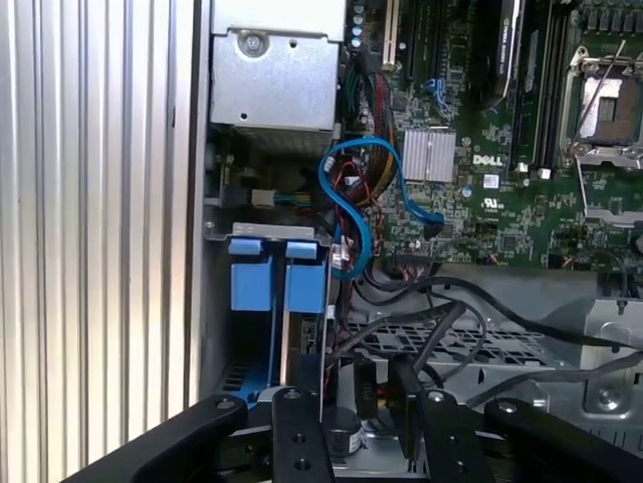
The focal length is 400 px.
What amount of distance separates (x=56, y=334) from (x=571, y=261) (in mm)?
477

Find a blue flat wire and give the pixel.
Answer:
[349, 209]

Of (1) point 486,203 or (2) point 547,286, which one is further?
(2) point 547,286

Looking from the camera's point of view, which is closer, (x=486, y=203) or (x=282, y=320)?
(x=282, y=320)

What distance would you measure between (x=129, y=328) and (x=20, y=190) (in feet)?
0.512

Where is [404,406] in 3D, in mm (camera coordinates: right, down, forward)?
(26, 49, 123)

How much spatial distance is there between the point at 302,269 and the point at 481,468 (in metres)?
0.148

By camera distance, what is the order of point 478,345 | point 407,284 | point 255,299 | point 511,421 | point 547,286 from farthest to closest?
point 547,286
point 407,284
point 478,345
point 255,299
point 511,421

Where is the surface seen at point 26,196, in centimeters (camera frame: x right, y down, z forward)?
(-26.4, -4.5, 35.3)

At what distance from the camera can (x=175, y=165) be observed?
0.358 m

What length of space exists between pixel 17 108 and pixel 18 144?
0.102 feet

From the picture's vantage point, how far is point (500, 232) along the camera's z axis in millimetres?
356

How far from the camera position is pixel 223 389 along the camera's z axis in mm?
269

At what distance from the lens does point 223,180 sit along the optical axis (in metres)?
0.225

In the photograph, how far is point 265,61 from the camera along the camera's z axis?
0.196 meters

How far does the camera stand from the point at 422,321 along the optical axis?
364mm

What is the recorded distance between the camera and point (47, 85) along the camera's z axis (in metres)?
0.345

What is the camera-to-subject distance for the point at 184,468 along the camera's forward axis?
0.092 m
